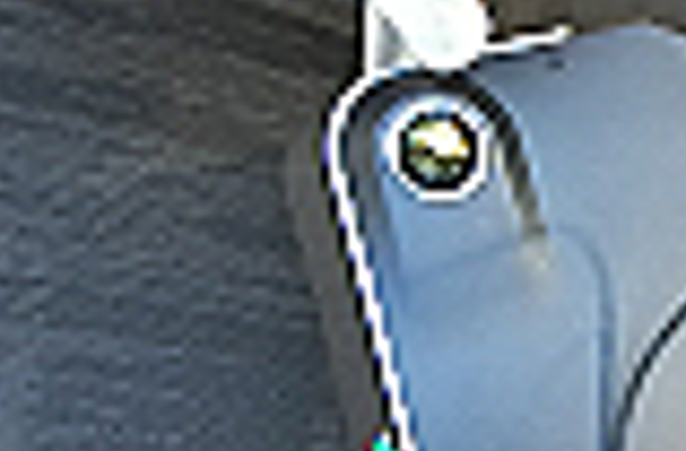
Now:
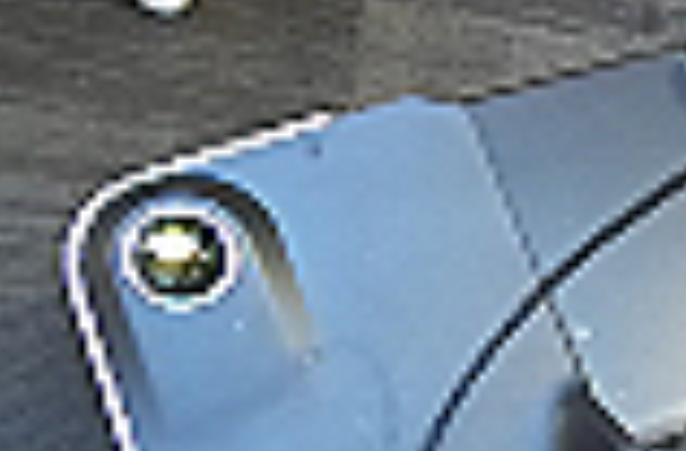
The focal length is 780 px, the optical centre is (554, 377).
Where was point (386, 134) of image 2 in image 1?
[621, 56]
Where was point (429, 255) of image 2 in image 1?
[653, 178]
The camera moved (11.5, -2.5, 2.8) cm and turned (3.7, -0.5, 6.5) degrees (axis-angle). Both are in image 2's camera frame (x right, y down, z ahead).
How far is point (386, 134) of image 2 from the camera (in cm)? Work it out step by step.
Match in image 1: (621, 56)
Lens distortion: small
Without the rotation = (621, 56) rotated by (-3.7, 0.5, -6.5) degrees = (593, 107)
Disparity in x = 593 - 386 = 207 px
Pixels from centre = 593 - 554 = 39 px
Depth = (focal length · move right - pixels from centre · move ahead) / disparity = (780 · 11.5 - 39 · 2.8) / 207 = (8970 - 109.2) / 207 = 8860.8 / 207 = 42.8 cm
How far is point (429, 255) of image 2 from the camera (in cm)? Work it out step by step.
Match in image 1: (653, 178)
Lens distortion: small
Without the rotation = (653, 178) rotated by (-3.7, 0.5, -6.5) degrees = (638, 220)
Disparity in x = 638 - 429 = 209 px
Pixels from centre = 638 - 554 = 84 px
Depth = (focal length · move right - pixels from centre · move ahead) / disparity = (780 · 11.5 - 84 · 2.8) / 209 = (8970 - 235.2) / 209 = 8734.8 / 209 = 41.8 cm
